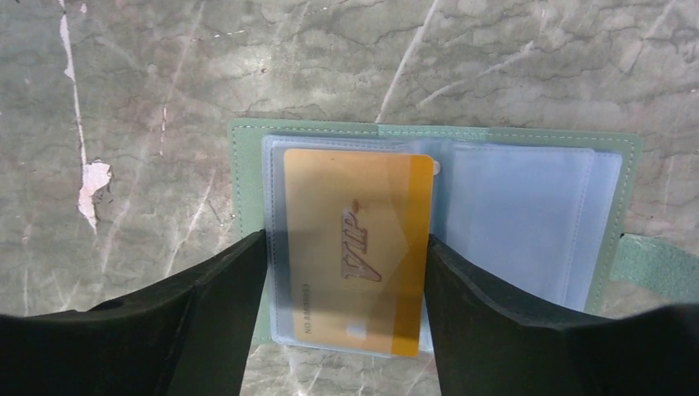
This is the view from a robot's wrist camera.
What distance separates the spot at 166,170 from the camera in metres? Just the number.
0.151
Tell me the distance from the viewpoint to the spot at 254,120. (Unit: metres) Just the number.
0.143
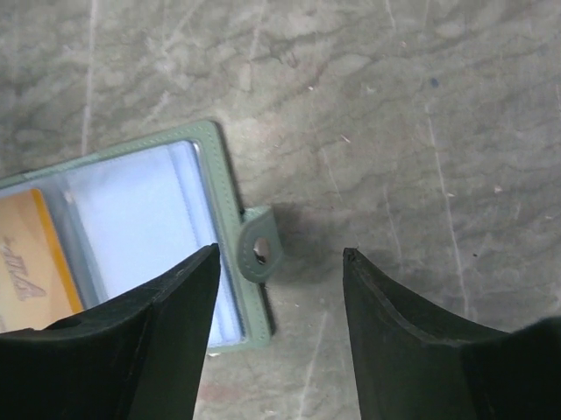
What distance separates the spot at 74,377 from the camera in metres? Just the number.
0.052
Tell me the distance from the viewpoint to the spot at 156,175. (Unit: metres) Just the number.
0.167
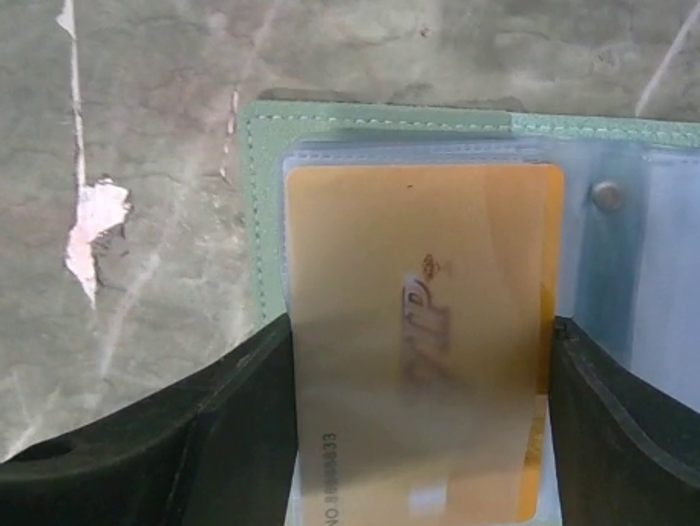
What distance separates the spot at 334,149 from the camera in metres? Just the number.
0.137
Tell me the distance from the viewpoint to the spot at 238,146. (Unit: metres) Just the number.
0.155
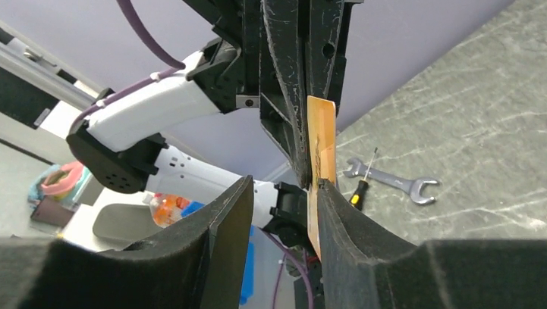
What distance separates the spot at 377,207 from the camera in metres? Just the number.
0.572
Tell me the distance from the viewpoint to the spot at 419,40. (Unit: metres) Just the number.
0.659
